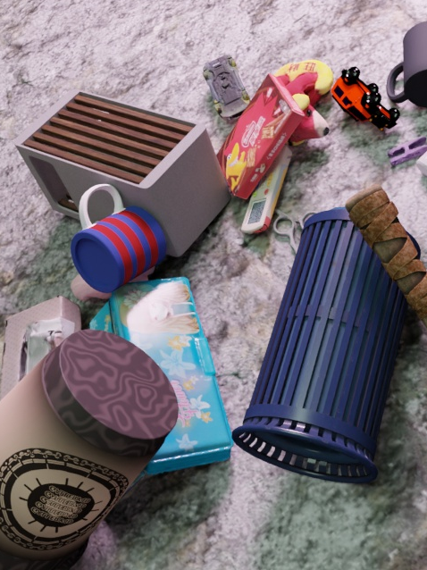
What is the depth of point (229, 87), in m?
1.09
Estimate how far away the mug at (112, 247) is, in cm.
92.0
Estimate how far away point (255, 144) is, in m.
1.00
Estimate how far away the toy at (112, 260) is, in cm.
100.2
